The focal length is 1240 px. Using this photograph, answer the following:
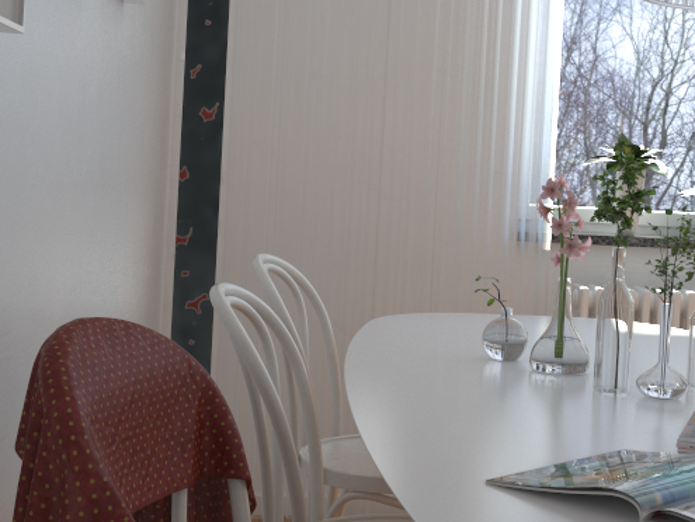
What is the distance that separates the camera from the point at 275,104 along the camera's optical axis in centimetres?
386

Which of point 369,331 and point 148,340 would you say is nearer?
point 148,340

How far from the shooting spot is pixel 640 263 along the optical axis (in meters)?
4.03

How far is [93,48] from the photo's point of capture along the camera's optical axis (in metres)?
2.40

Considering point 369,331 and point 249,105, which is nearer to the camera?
point 369,331

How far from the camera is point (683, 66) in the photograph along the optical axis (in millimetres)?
4245

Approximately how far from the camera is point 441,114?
389cm

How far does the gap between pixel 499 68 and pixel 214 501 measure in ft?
8.21

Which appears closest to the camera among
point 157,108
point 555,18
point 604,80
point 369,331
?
point 369,331

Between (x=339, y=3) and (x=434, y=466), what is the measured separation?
2.64 metres

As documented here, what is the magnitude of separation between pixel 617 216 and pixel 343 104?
202cm

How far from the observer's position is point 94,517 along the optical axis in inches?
48.1

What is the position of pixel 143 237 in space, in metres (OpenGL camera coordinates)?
(-0.53, 0.06, -3.38)

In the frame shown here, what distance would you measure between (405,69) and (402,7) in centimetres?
20

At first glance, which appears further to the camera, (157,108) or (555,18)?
(555,18)

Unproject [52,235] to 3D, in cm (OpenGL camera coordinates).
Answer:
(-48, 4, -212)

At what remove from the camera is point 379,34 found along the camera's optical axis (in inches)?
152

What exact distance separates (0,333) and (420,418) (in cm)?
59

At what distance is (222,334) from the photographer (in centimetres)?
394

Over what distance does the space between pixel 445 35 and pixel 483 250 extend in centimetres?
69

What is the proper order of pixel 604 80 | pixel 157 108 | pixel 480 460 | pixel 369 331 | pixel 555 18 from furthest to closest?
1. pixel 604 80
2. pixel 555 18
3. pixel 157 108
4. pixel 369 331
5. pixel 480 460

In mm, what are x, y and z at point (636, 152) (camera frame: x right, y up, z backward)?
(942, 354, -3980)

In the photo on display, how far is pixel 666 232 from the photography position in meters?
4.26
